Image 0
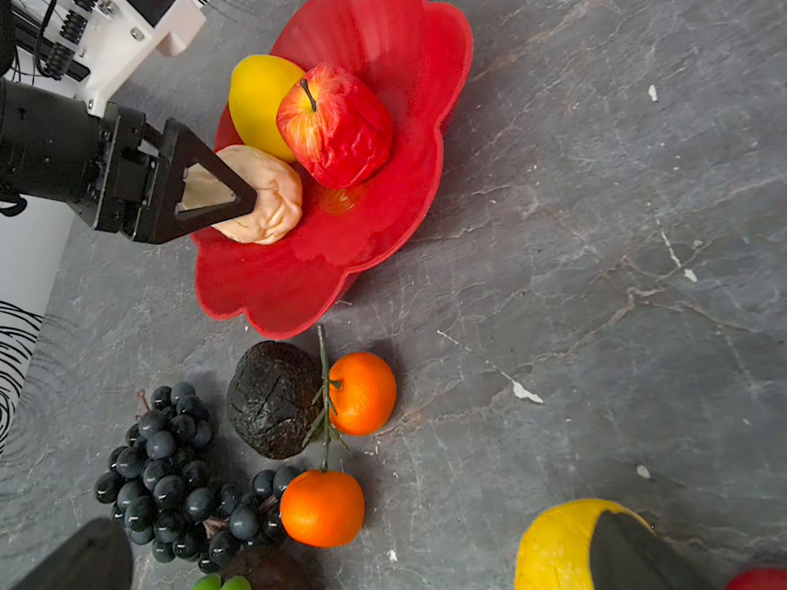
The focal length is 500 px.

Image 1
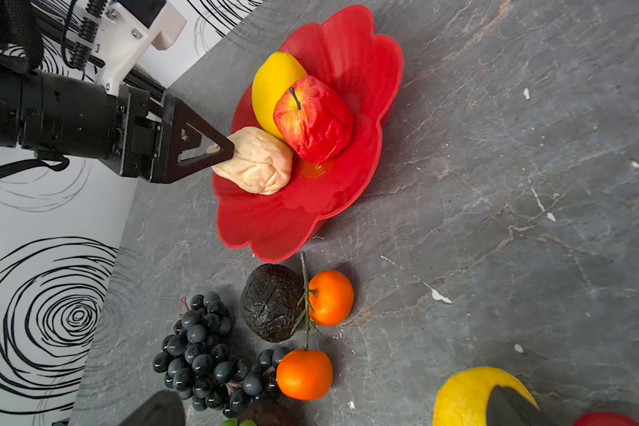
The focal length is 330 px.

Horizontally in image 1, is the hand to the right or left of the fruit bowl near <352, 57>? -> left
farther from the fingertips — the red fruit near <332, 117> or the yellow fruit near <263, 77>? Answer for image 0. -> the yellow fruit
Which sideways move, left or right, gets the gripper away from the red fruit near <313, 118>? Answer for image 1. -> right
